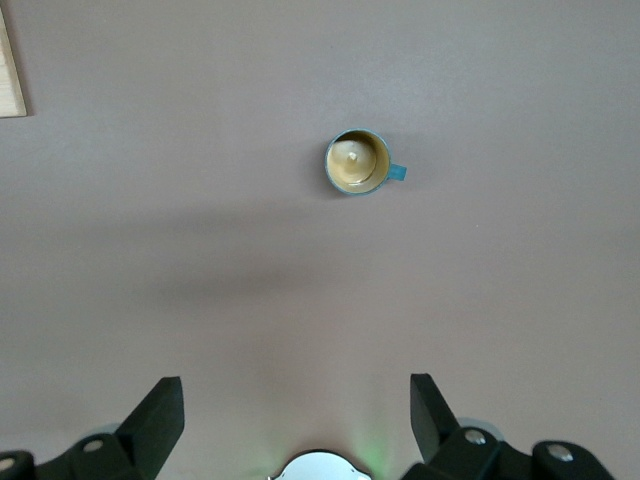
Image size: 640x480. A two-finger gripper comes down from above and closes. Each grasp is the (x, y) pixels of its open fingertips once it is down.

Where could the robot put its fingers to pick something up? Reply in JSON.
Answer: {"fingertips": [[365, 149], [378, 128]]}

